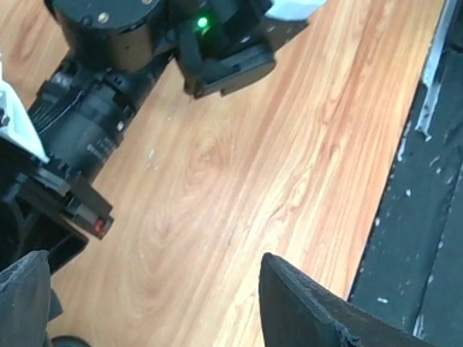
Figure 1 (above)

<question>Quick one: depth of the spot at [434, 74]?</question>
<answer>About 56.2 centimetres.</answer>
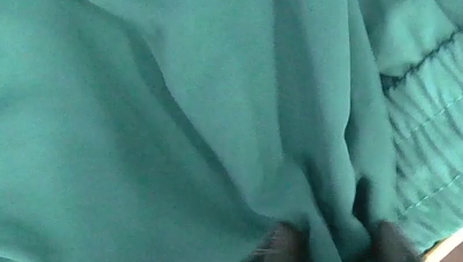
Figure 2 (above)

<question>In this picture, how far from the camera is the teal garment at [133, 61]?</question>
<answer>About 15.3 centimetres.</answer>
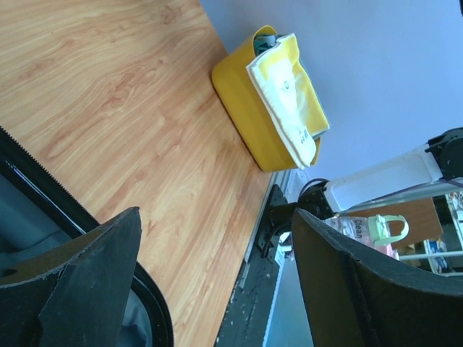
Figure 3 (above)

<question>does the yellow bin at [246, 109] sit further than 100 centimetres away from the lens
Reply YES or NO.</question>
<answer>NO.</answer>
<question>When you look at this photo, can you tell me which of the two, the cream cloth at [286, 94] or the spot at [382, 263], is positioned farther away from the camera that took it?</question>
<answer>The cream cloth at [286, 94].</answer>
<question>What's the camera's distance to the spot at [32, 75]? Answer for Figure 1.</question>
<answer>About 45.8 centimetres.</answer>
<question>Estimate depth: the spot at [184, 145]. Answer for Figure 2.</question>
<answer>About 15.1 centimetres.</answer>
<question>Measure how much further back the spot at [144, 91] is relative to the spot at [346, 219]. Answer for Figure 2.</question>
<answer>About 2.7 centimetres.</answer>
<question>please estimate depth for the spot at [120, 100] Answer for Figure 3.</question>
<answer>About 44.4 centimetres.</answer>
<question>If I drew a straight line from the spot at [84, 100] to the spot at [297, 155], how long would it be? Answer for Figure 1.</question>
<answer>About 25.4 centimetres.</answer>
